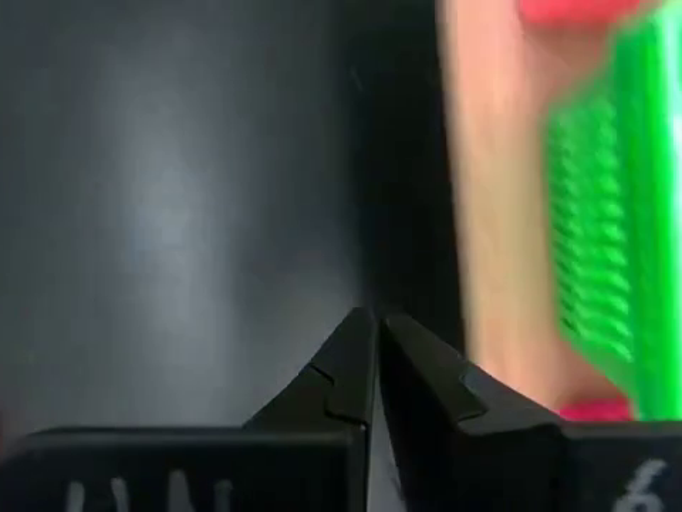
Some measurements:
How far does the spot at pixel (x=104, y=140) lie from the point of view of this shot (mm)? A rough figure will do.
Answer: Somewhere near 284 millimeters.
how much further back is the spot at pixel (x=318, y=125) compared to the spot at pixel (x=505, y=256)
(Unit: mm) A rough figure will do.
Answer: Estimated 129 millimeters.
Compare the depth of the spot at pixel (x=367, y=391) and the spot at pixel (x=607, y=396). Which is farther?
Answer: It's the spot at pixel (x=607, y=396).
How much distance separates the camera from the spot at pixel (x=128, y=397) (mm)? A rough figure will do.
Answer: The spot at pixel (x=128, y=397) sits about 297 millimeters away.
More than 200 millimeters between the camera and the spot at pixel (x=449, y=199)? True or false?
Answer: True.
